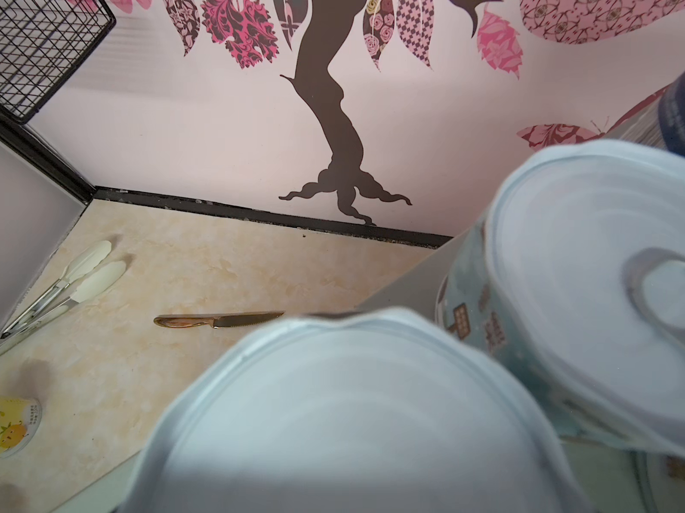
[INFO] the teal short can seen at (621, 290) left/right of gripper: Right.
